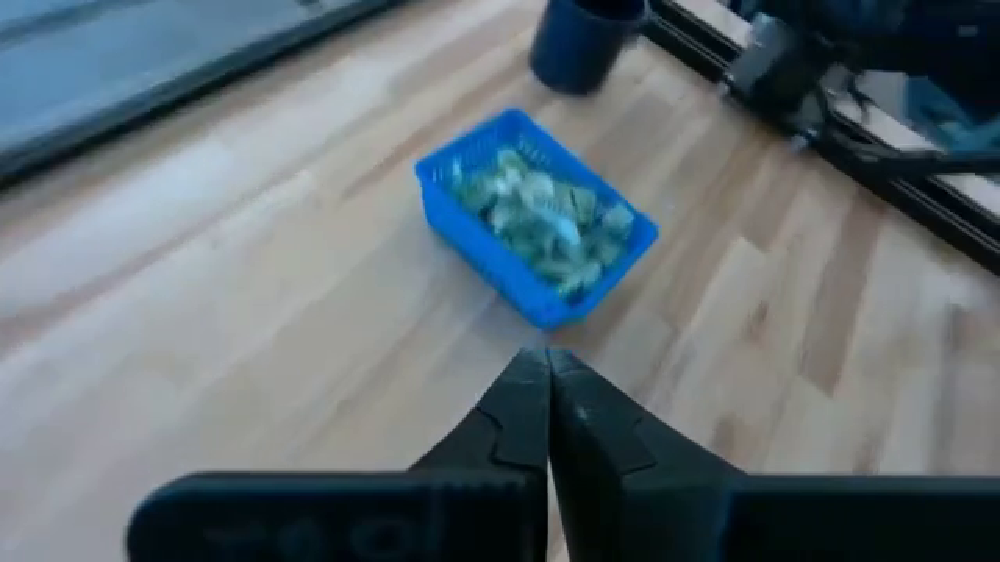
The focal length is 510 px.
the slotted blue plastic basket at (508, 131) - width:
15.4 centimeters
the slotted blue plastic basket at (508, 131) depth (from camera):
39.8 centimeters
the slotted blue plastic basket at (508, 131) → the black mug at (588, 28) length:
14.5 centimeters
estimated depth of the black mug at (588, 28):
45.6 centimeters
